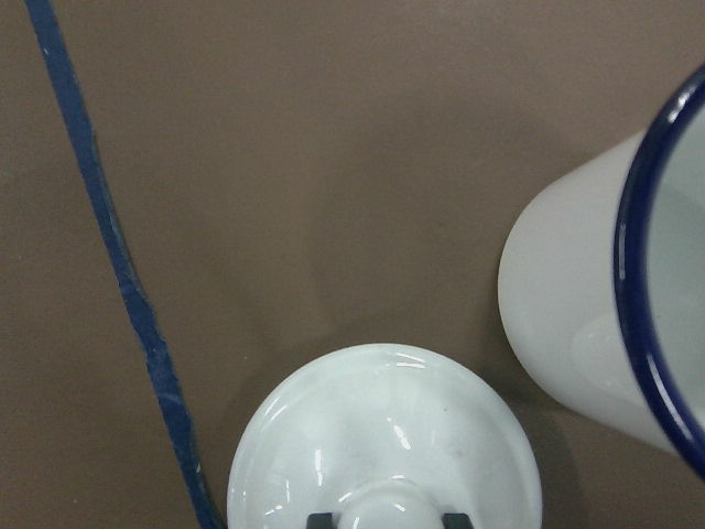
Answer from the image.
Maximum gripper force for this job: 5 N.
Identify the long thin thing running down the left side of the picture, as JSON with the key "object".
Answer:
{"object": "strip of blue tape"}
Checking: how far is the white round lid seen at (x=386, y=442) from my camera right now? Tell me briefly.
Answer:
About 0.17 m from the camera.
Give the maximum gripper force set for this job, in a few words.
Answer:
5 N
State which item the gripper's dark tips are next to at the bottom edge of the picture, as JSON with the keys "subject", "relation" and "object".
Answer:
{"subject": "gripper tips", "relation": "next to", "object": "knob of the white round lid"}
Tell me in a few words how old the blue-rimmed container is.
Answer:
Can't tell from the photo.
